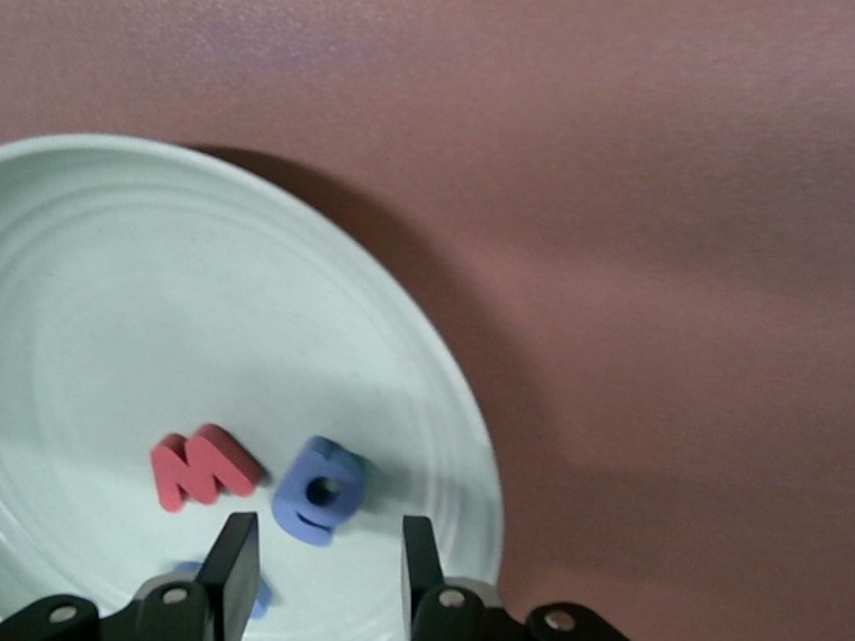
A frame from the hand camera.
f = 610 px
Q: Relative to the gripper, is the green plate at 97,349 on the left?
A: Yes.
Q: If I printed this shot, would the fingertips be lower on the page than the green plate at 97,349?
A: Yes.
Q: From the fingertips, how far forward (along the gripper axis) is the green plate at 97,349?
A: 3.0 centimeters.
